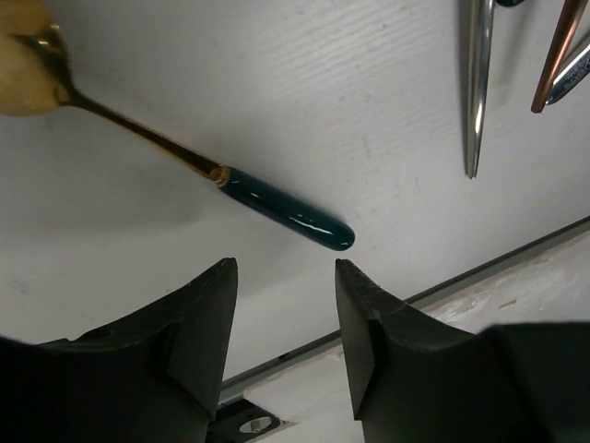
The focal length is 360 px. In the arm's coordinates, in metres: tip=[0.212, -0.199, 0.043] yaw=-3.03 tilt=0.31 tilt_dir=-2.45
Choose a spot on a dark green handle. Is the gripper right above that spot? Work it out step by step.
Dark green handle: pixel (251, 191)
Where the gripper would land: (267, 218)
Offset right in the image ≈ -0.006 m
Offset up in the image ≈ 0.023 m
Image right, in the arm's axes = (cos(yaw), sin(yaw)) = (cos(-3.03), sin(-3.03)) = (-0.994, -0.111)
Image up, in the arm's axes = (-sin(yaw), cos(yaw)) = (0.111, -0.994)
Move = offset right * image right + offset up * image up = -0.006 * (-0.994, -0.111) + 0.023 * (0.111, -0.994) = (0.009, -0.022) m
Goal = tip + move = (0.212, -0.199) + (0.009, -0.022) = (0.221, -0.221) m
Distance to move = sqrt(0.009^2 + (-0.022)^2) = 0.024 m
Lined up (within 0.02 m)? 0.024 >= 0.02, so no
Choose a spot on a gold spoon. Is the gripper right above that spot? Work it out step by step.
Gold spoon: pixel (35, 77)
Where the gripper would land: (267, 218)
Offset right in the image ≈ -0.064 m
Offset up in the image ≈ 0.077 m
Image right, in the arm's axes = (cos(yaw), sin(yaw)) = (cos(-3.03), sin(-3.03)) = (-0.994, -0.111)
Image up, in the arm's axes = (-sin(yaw), cos(yaw)) = (0.111, -0.994)
Move = offset right * image right + offset up * image up = -0.064 * (-0.994, -0.111) + 0.077 * (0.111, -0.994) = (0.072, -0.069) m
Goal = tip + move = (0.212, -0.199) + (0.072, -0.069) = (0.284, -0.268) m
Distance to move = sqrt(0.072^2 + (-0.069)^2) = 0.100 m
Lined up (within 0.02 m)? 0.100 >= 0.02, so no
